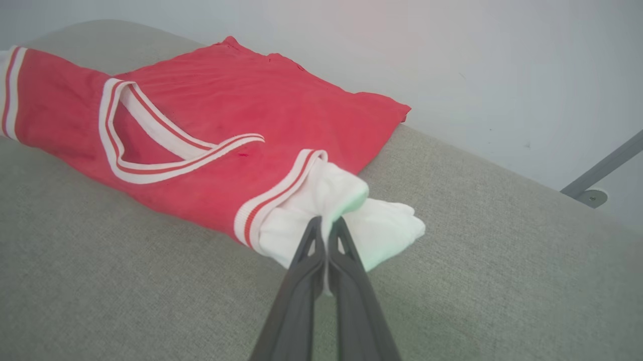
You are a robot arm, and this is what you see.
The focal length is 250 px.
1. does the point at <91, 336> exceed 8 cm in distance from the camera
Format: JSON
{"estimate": true}
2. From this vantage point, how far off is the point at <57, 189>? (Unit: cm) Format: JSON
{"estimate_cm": 22.1}
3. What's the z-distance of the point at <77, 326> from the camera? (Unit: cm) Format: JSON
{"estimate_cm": 16.6}
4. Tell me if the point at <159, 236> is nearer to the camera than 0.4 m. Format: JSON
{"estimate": true}
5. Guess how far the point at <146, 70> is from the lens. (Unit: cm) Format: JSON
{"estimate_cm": 32.2}
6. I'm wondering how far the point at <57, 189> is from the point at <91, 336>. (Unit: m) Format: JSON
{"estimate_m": 0.144}
